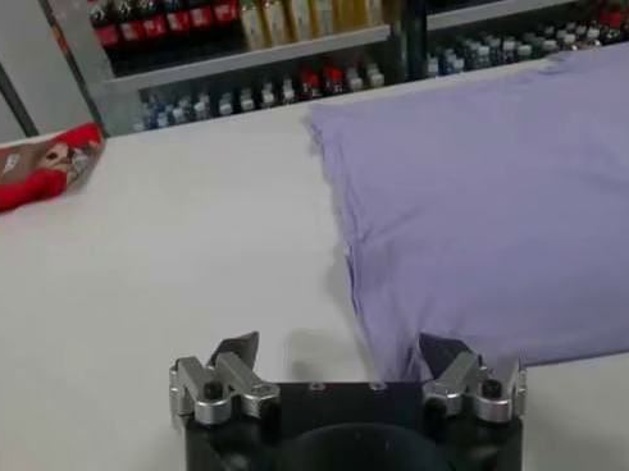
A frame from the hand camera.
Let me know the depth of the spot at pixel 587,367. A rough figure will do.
Estimated at 22 cm.

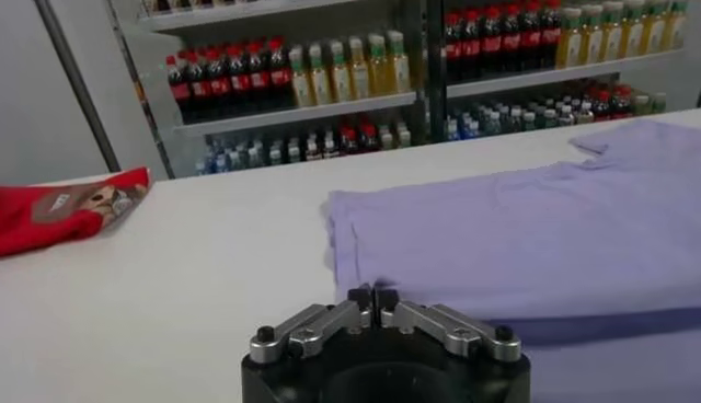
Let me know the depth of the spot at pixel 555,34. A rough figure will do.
Estimated at 125 cm.

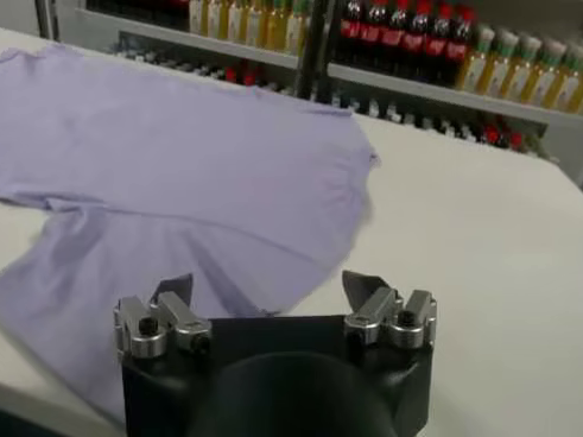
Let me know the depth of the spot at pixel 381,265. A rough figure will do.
Estimated at 32 cm.

